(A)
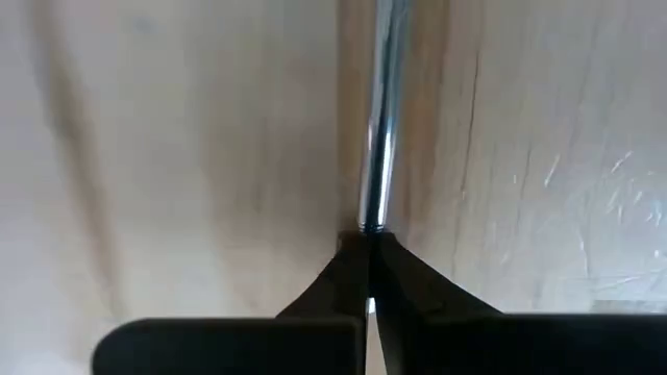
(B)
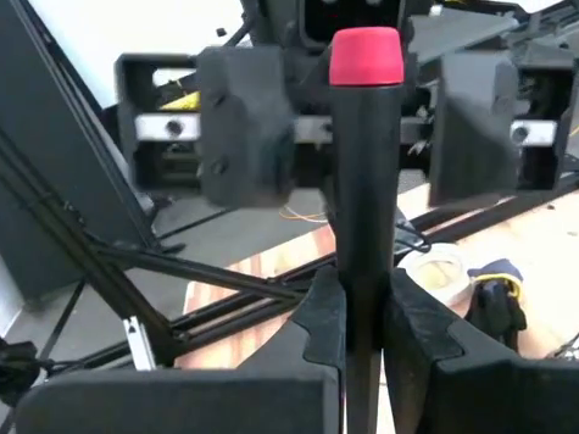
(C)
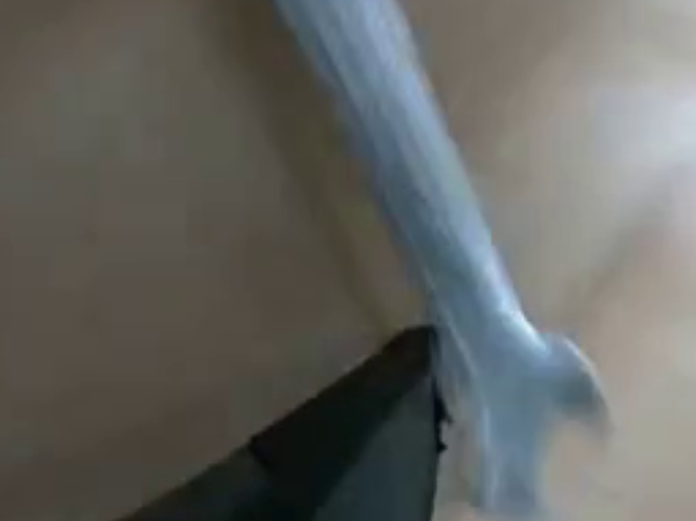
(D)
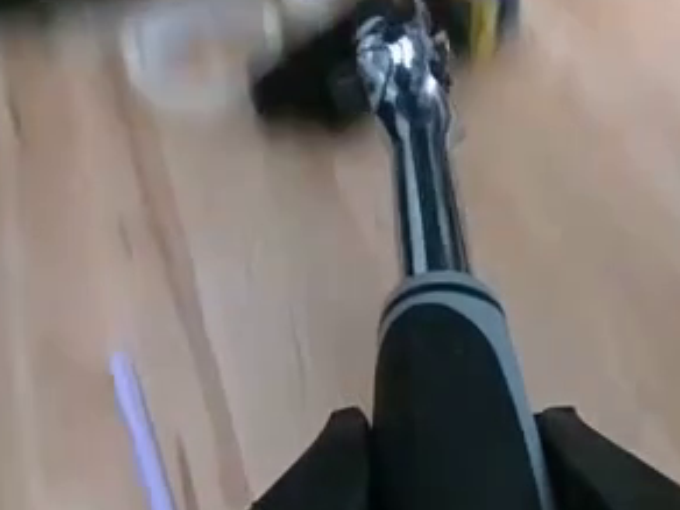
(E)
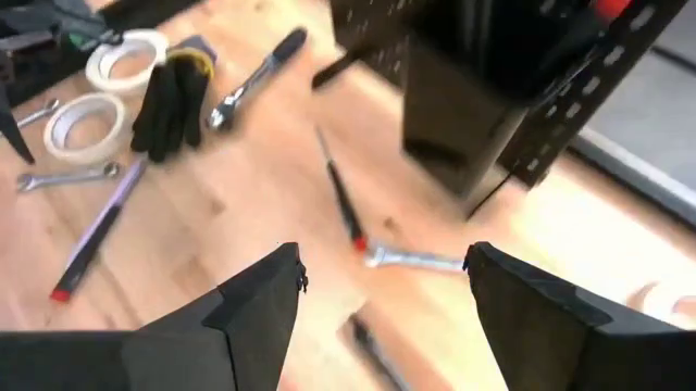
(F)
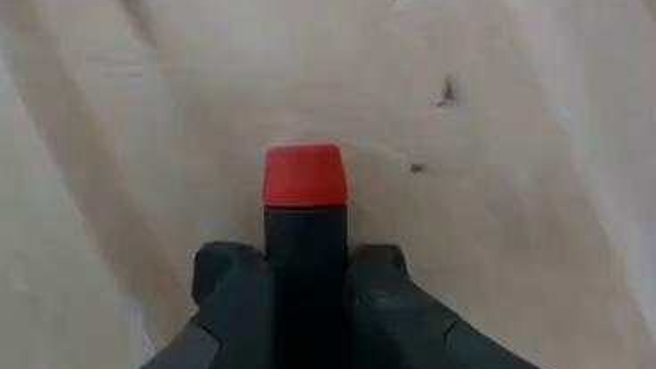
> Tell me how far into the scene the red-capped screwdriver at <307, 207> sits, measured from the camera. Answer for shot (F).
roughly 3.2 in
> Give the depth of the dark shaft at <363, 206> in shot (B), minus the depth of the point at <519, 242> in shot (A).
-1.2 in
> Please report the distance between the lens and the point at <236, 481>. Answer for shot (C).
roughly 2.8 in
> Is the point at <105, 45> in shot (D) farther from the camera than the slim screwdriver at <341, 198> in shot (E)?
yes
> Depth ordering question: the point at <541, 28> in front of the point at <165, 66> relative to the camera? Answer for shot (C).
no
